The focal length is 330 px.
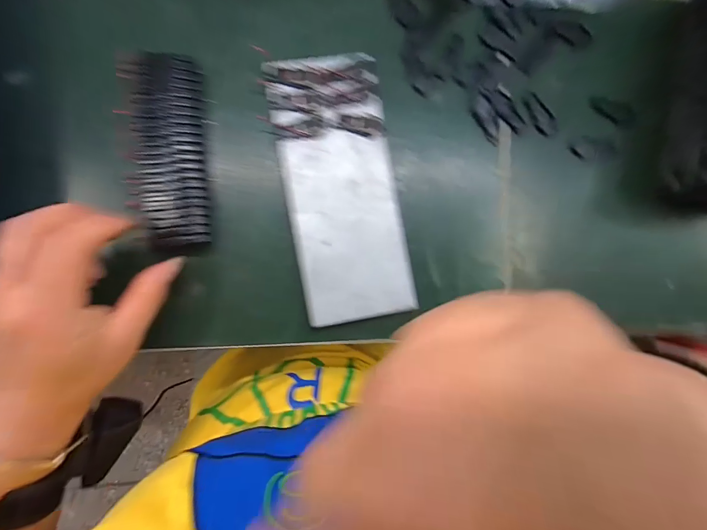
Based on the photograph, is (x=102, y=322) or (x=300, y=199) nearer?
(x=102, y=322)

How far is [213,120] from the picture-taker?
237mm

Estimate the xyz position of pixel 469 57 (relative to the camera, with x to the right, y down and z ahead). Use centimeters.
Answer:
(9.5, -17.0, 27.1)

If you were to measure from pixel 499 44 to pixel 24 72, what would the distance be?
359 mm

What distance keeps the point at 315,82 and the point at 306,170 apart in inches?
2.58

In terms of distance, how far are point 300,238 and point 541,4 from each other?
281mm

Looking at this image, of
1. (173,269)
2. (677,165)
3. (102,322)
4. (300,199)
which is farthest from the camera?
(677,165)

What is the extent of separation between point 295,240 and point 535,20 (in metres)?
0.274

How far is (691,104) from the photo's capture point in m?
0.271

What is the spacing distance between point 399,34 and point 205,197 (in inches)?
8.01

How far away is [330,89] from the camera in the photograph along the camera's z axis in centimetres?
24.8

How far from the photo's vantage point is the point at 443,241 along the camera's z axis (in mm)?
268

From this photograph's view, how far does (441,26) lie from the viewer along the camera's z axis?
10.56 inches

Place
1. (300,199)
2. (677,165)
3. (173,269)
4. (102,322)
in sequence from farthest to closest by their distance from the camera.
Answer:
(677,165), (300,199), (173,269), (102,322)

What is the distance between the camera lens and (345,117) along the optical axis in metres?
0.250

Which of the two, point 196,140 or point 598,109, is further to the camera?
point 598,109

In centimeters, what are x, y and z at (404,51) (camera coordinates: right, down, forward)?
(4.1, -17.4, 26.9)

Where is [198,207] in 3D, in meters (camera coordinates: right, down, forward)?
(-0.109, -0.041, 0.233)

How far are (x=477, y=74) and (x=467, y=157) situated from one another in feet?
0.227

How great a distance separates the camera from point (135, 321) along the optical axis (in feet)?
0.670

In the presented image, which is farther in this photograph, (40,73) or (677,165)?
(677,165)

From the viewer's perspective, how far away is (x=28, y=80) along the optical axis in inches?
9.20

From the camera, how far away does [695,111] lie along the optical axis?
0.268m
